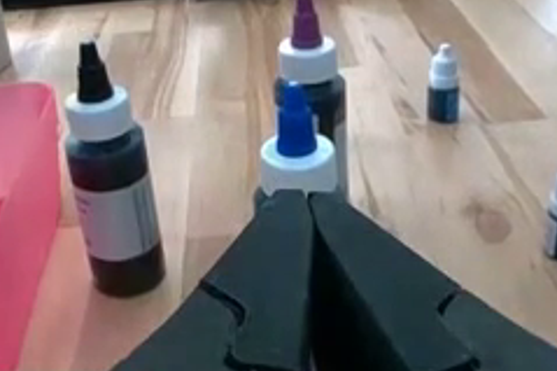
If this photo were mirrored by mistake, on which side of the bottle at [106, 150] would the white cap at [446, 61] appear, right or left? Left.
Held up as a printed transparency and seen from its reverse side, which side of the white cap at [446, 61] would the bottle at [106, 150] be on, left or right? Right.
